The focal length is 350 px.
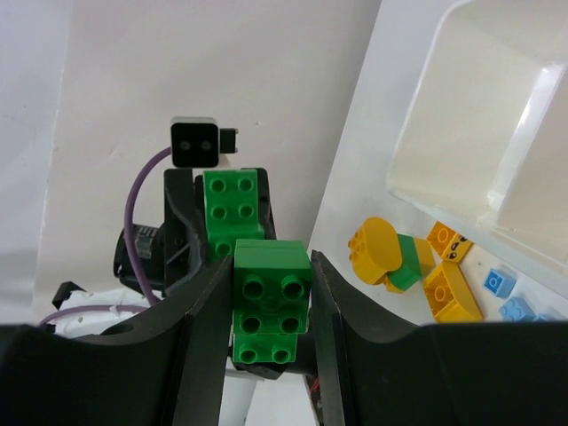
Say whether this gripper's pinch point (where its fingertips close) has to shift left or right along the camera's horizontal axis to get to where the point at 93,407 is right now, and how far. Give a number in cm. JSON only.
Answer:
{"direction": "left", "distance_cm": 2.0}

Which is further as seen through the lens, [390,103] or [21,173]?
[21,173]

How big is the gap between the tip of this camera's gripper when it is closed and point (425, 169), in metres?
0.190

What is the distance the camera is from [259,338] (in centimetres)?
15.2

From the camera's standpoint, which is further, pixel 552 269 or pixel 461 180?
pixel 461 180

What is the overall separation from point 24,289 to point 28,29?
56.1cm

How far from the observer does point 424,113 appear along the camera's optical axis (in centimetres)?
27.3

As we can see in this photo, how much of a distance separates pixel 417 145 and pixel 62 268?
788mm

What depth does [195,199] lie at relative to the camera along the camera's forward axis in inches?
10.18

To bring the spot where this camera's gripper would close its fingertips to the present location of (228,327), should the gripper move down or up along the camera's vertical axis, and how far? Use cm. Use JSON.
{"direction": "down", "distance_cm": 2.1}

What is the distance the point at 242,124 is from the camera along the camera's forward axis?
745mm

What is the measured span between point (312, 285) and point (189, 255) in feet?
0.433

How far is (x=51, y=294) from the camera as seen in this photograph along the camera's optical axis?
779mm

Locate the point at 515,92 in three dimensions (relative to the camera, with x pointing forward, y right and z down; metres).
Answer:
(0.272, 0.180, -0.096)

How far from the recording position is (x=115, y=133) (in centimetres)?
70.3

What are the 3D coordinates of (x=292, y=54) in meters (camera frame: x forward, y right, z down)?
(0.721, 0.014, -0.333)

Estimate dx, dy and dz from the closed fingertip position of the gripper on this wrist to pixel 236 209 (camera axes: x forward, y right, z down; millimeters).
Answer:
(56, -23, -23)

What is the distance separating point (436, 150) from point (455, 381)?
11.05 inches

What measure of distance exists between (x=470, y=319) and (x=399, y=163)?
140 mm

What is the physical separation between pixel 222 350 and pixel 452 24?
10.67 inches

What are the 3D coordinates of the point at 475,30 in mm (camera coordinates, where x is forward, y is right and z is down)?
(254, 139, -136)

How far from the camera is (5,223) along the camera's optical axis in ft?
2.483

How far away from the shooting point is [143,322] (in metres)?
0.078

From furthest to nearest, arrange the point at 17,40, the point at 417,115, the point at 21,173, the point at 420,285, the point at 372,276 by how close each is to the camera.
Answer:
1. the point at 21,173
2. the point at 17,40
3. the point at 420,285
4. the point at 372,276
5. the point at 417,115

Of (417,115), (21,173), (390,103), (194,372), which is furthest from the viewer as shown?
(21,173)

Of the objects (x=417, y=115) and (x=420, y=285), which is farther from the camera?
(x=420, y=285)

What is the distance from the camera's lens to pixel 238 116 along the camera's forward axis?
29.08 inches
